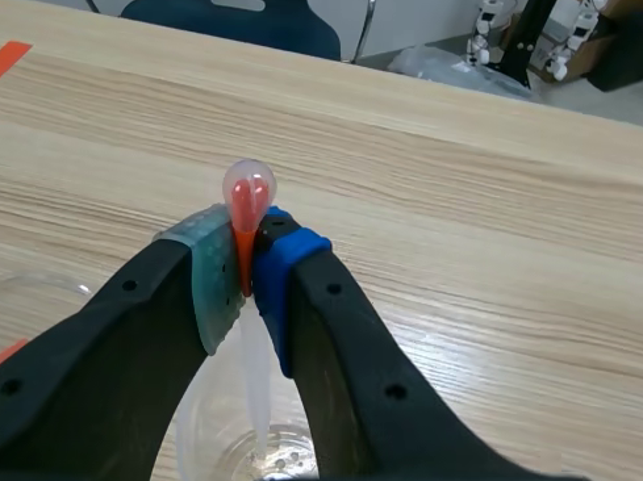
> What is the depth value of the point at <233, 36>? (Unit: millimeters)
934 mm.
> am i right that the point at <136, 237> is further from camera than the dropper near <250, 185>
Yes.
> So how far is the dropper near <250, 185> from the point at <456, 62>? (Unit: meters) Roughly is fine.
1.53 m.
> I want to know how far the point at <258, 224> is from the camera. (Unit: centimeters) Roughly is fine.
12 cm.
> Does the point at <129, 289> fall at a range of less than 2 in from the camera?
No.
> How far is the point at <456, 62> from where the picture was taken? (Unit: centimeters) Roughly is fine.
149 cm.
